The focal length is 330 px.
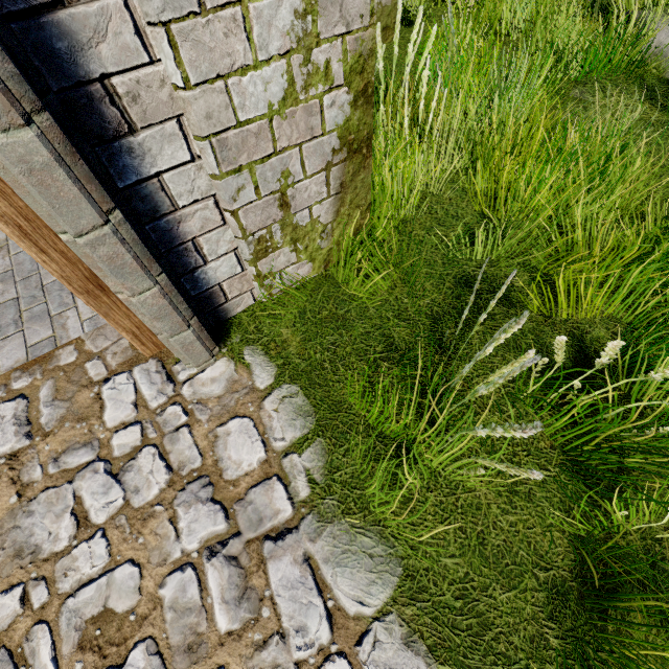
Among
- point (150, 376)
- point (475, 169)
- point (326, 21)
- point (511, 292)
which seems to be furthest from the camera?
point (475, 169)

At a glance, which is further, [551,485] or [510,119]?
[510,119]

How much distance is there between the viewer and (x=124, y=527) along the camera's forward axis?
1730 mm

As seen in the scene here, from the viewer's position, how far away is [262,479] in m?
1.80

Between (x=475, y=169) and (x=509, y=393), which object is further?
(x=475, y=169)

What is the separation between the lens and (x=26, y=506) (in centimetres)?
182

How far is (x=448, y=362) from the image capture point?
2.11 m

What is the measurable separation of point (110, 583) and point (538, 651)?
1948mm

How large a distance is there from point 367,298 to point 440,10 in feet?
19.7

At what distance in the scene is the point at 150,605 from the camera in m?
1.55

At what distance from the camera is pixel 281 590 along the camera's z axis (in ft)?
5.08

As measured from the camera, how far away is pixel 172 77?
4.16ft

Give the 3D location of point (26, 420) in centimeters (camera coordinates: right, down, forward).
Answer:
(-192, 54, 208)

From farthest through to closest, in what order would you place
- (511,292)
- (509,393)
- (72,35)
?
(511,292)
(509,393)
(72,35)

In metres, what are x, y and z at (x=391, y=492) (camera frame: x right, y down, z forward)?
(0.27, 0.75, 1.59)

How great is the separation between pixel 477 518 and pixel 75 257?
2.32m

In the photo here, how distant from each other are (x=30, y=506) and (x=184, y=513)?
0.87m

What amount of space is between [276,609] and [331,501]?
0.51 m

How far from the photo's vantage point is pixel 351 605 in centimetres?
152

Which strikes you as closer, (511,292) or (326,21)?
(326,21)

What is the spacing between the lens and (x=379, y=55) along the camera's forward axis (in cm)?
267

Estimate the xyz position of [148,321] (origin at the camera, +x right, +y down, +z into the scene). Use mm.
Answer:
(-964, -68, 1738)

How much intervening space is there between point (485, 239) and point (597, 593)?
7.29ft
